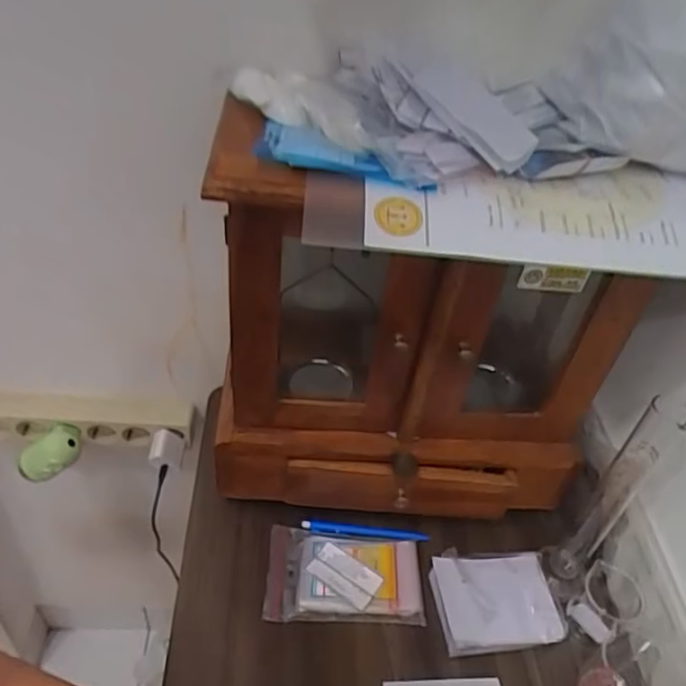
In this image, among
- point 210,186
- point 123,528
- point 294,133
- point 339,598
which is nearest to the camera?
point 210,186

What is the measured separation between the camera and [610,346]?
1.795 ft

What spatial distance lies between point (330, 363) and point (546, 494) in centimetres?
27.8

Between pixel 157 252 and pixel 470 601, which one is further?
pixel 157 252

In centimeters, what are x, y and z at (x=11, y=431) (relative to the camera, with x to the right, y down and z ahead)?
(-44.4, 11.9, 81.5)

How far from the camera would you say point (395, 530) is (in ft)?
2.207

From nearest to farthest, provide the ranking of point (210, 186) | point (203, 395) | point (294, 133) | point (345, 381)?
point (210, 186) → point (294, 133) → point (345, 381) → point (203, 395)

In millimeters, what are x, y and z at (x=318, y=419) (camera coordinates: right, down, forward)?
(-25, 77, 608)

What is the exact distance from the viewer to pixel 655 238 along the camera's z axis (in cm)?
42.0

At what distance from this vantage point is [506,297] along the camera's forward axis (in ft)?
2.269

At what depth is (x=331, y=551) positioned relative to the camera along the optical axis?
2.087 feet

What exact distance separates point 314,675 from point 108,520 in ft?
1.976

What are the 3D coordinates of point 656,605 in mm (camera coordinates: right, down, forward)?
(280, 234, 544)

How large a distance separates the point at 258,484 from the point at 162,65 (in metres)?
0.407

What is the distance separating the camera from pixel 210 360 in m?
0.776

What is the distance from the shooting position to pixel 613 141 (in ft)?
1.484

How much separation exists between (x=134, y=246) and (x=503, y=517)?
50.7 cm

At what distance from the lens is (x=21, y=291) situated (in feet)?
2.416

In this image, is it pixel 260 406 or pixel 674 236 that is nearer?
pixel 674 236

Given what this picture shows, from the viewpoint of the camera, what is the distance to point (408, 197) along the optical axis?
0.406m

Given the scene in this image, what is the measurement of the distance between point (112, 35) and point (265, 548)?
49.3cm

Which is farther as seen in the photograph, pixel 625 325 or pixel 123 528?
pixel 123 528

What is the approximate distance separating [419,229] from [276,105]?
0.149 meters
